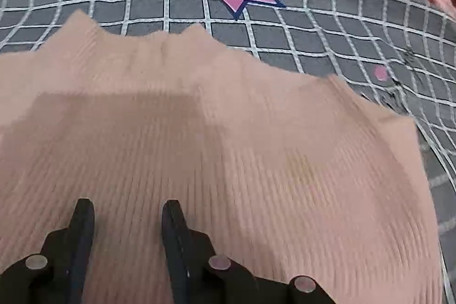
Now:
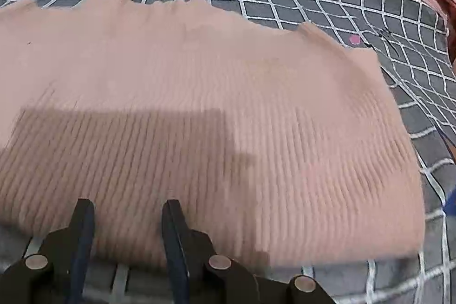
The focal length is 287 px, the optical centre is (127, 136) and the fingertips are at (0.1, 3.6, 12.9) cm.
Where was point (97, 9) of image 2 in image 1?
[65, 52]
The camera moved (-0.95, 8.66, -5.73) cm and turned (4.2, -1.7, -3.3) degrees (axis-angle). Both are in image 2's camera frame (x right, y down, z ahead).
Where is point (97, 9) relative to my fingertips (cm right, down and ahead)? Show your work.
Same point in image 1: (65, 52)
Lens distortion: too large to triangulate
Depth ≈ 26.3 cm
Right of the camera ≈ -3.0 cm
Down from the camera ≈ -12.7 cm
Offset = (right, down, depth) - fingertips = (-3.0, -12.7, 26.3) - (0.1, 3.6, 12.9) = (-3.1, -16.3, 13.4) cm
Between the fingers? no
